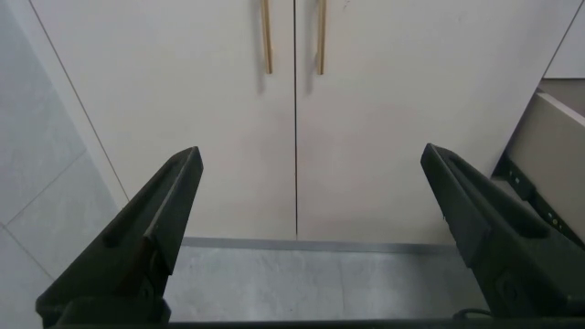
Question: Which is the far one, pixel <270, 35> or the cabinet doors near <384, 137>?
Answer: cabinet doors near <384, 137>

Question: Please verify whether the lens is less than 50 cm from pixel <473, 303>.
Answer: Nope

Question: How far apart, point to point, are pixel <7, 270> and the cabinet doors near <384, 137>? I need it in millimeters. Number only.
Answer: 684

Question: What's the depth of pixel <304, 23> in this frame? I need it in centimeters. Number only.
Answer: 46.0

